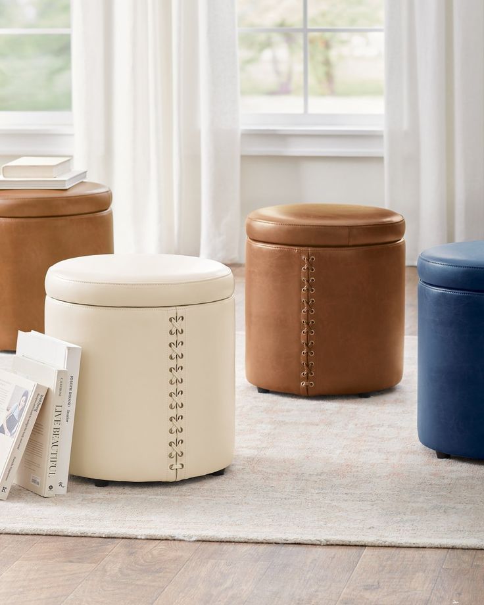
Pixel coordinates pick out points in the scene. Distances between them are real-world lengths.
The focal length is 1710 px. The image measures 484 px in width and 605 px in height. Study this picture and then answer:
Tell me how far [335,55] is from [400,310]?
393 centimetres

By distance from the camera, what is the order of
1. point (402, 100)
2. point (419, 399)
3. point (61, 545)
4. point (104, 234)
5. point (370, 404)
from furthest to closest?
point (402, 100) → point (104, 234) → point (370, 404) → point (419, 399) → point (61, 545)

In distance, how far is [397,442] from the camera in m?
4.05

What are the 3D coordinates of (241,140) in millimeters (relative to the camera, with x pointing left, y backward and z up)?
(5, -8129, 771)

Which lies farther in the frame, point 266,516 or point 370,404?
point 370,404

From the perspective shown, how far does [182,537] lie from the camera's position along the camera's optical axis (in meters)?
3.13

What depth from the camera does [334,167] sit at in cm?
816

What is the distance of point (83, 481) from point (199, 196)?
4772 millimetres

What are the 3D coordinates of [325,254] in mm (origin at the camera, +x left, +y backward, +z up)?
(-218, -4470, 126)

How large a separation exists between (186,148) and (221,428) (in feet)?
15.1

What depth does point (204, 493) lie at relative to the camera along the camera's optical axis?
3484 millimetres

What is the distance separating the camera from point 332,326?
449 cm

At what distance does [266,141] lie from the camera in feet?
26.7

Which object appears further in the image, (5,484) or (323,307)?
(323,307)

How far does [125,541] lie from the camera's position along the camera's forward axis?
313 centimetres

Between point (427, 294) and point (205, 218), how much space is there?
441cm

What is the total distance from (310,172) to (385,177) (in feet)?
1.40

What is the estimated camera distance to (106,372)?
3.43 meters

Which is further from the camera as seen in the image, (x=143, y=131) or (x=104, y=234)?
(x=143, y=131)

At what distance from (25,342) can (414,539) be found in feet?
3.22

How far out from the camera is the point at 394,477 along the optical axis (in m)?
3.64

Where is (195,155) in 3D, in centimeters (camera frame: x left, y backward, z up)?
(22, -815, 70)

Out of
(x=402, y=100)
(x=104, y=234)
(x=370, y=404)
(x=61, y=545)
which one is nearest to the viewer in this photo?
(x=61, y=545)
